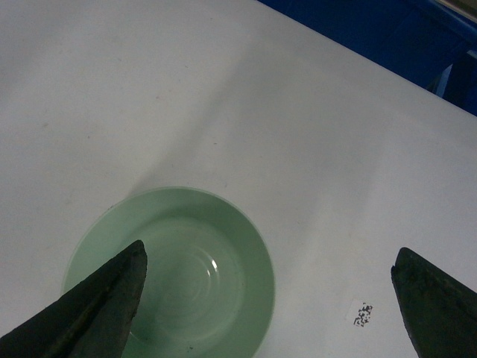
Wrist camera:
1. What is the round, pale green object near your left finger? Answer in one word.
Bowl
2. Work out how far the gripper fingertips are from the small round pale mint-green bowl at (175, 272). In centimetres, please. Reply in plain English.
Close to 13.0 cm.
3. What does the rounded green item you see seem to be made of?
It seems to be made of smooth plastic.
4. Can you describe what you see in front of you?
I see a pale green round bowl resting on a plain, light-coloured surface, with two dark gripper fingers reaching in from the left and right. A small black-and-white speckled mark is near the right finger, and something dark blue shows beyond the surface at the top right.
